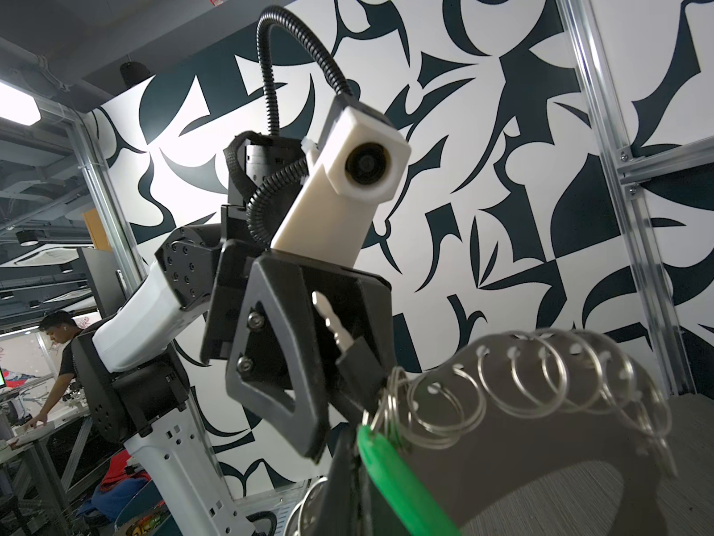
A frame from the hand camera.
Q1. Give me the range from the camera to the point at column 523, row 172. Answer in a sentence.
A1. The point at column 523, row 172 is at a depth of 23.9 inches.

Q2. closer one? the point at column 395, row 479 / the point at column 397, row 158
Answer in a sentence.
A2. Depth-wise, of the point at column 395, row 479 and the point at column 397, row 158, the nearer is the point at column 395, row 479.

Q3. From where the camera sits, does the point at column 231, row 306 lie nearer than the point at column 97, row 127? Write 1 for yes and 0 for no.
A3. 1

Q4. Please report the distance between the lens and the point at column 516, row 76. Answer in a sentence.
A4. The depth of the point at column 516, row 76 is 23.3 inches.

Q5. From this vantage point, how far off is the point at column 414, row 119? Answer in a sentence.
A5. The z-distance from the camera to the point at column 414, row 119 is 24.4 inches.

Q6. Could you work out the distance between the point at column 231, row 306 and the point at column 516, row 76? Answer in a sentence.
A6. Measured in 3D, the distance from the point at column 231, row 306 to the point at column 516, row 76 is 27.0 inches.

